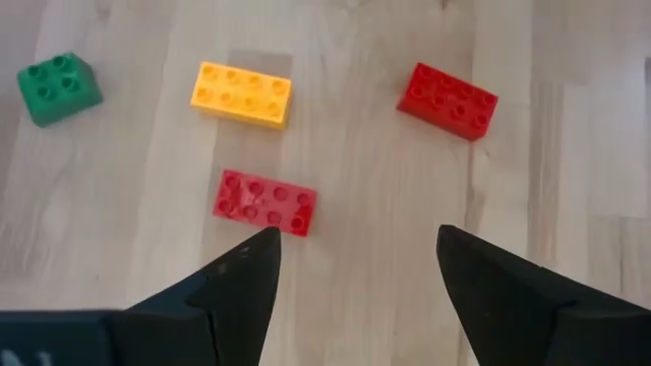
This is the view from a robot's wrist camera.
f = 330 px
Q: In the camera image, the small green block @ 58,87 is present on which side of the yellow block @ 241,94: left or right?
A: left
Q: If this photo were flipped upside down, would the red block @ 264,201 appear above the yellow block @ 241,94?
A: yes
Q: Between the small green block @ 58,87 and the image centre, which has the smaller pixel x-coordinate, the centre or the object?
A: the object
